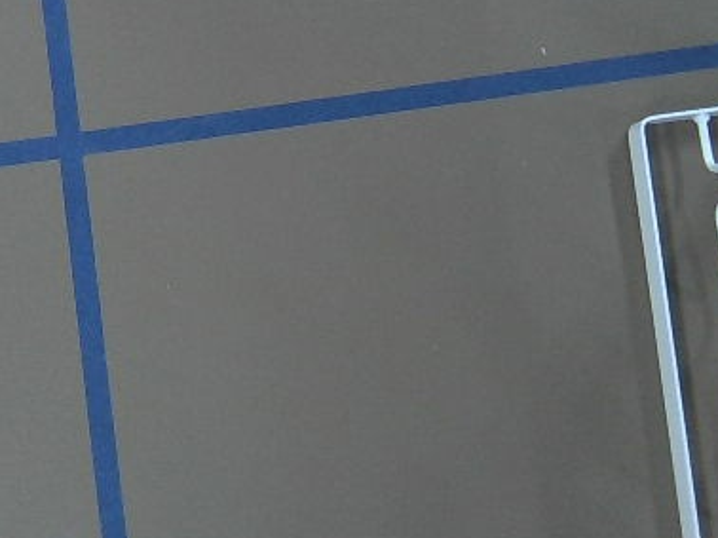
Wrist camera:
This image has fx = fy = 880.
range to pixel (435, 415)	370mm.
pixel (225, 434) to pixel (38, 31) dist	188mm.
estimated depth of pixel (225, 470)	366mm.
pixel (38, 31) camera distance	363mm.
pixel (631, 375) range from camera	373mm.
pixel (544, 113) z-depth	372mm.
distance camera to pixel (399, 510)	369mm.
